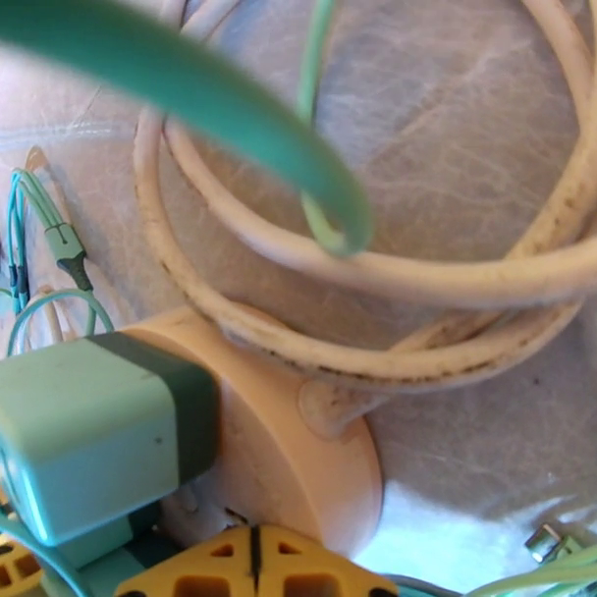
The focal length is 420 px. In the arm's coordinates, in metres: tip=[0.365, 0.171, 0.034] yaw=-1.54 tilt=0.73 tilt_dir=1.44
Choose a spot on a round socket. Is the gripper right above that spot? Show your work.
Round socket: pixel (292, 441)
Spot straight below the gripper: (332, 469)
Gap right in the picture ≈ 0.004 m
Gap up in the picture ≈ 0.027 m
Picture right, in the arm's axes = (cos(yaw), sin(yaw)) = (cos(-1.54), sin(-1.54)) = (0.031, -1.000)
Picture up, in the arm's axes = (-sin(yaw), cos(yaw)) = (1.000, 0.031)
Move = gap right * picture right + gap up * picture up = 0.004 * (0.031, -1.000) + 0.027 * (1.000, 0.031) = (0.027, -0.003) m
Goal = tip + move = (0.365, 0.171) + (0.027, -0.003) = (0.392, 0.168) m
Distance to move = sqrt(0.027^2 + (-0.003)^2) = 0.027 m
Lined up (within 0.02 m)? 0.027 >= 0.02, so no
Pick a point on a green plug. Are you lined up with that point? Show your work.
Green plug: pixel (78, 431)
Spot straight below the gripper: (332, 469)
Gap right in the picture ≈ -0.015 m
Gap up in the picture ≈ 0.038 m
Picture right, in the arm's axes = (cos(yaw), sin(yaw)) = (cos(-1.54), sin(-1.54)) = (0.031, -1.000)
Picture up, in the arm's axes = (-sin(yaw), cos(yaw)) = (1.000, 0.031)
Move = gap right * picture right + gap up * picture up = -0.015 * (0.031, -1.000) + 0.038 * (1.000, 0.031) = (0.038, 0.016) m
Goal = tip + move = (0.365, 0.171) + (0.038, 0.016) = (0.403, 0.187) m
Distance to move = sqrt(0.038^2 + 0.016^2) = 0.041 m
Lined up (within 0.02 m)? 0.041 >= 0.02, so no
